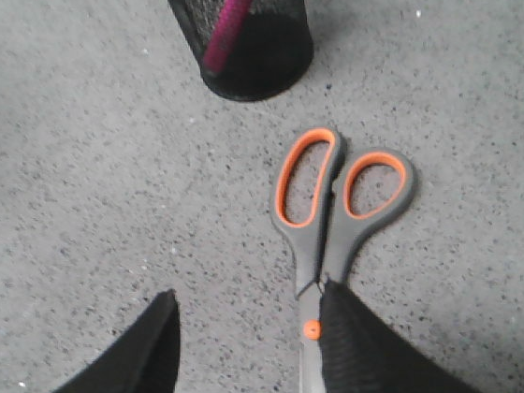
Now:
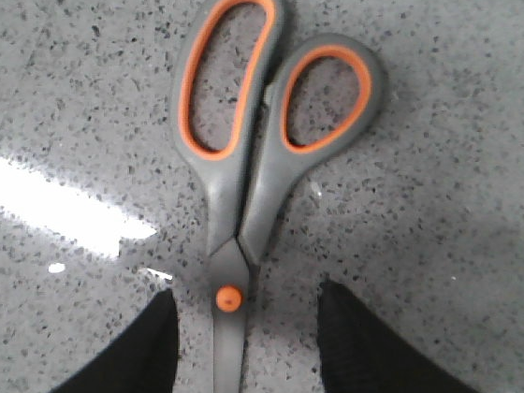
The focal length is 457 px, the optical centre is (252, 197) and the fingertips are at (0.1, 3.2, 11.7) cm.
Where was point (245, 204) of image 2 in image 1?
[322, 257]
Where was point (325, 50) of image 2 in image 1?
[372, 155]
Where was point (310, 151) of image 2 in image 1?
[366, 217]
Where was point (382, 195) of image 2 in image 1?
[433, 251]
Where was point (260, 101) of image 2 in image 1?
[330, 190]
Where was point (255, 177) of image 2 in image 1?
[329, 238]
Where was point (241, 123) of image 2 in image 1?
[317, 202]
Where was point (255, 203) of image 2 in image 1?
[329, 253]
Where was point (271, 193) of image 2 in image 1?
[340, 246]
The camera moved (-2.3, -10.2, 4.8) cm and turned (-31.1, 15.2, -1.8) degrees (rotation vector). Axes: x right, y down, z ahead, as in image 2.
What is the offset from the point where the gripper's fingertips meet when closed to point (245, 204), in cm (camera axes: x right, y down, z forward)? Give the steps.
In image 1: (322, 257)
Lens distortion: small
Corrected for the turn = (322, 257) rotated by (31.1, -15.2, 1.8) degrees = (200, -4)
Shift in y = -4 - 204 = -208 px
Pixels from centre = -4 - 197 = -201 px
Depth = (focal length * move down - pixels from centre * move ahead) / shift = (457 * (-10.2) - (-201) * 4.8) / (-208) = (-4661.4 - (-964.8)) / (-208) = -3696.6 / (-208) = 17.8 cm
Right of the camera = (x - centre x) * depth / focal length = (245 - 252) * 17.8 / 457 = -0.3 cm
Down from the camera = (y - centre y) * depth / focal length = (204 - 197) * 17.8 / 457 = 0.3 cm
Offset = (right, down, depth) - fingertips = (-0.3, 0.3, 17.8) - (0.1, 3.2, 11.7) = (-0.4, -2.9, 6.1) cm
Would closing now pinch that exact spot? no
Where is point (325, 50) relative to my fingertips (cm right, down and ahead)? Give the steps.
In image 1: (372, 155)
Lens distortion: small
Corrected for the turn = (372, 155) rotated by (31.1, -15.2, 1.8) degrees = (264, -130)
Shift in y = -130 - 50 = -180 px
Pixels from centre = -130 - 197 = -327 px
Depth = (focal length * move down - pixels from centre * move ahead) / shift = (457 * (-10.2) - (-327) * 4.8) / (-180) = (-4661.4 - (-1569.6)) / (-180) = -3091.8 / (-180) = 17.2 cm
Right of the camera = (x - centre x) * depth / focal length = (325 - 252) * 17.2 / 457 = 2.7 cm
Down from the camera = (y - centre y) * depth / focal length = (50 - 197) * 17.2 / 457 = -5.5 cm
Offset = (right, down, depth) - fingertips = (2.7, -5.5, 17.2) - (0.1, 3.2, 11.7) = (2.6, -8.7, 5.5) cm
Would closing now pinch that exact spot? no
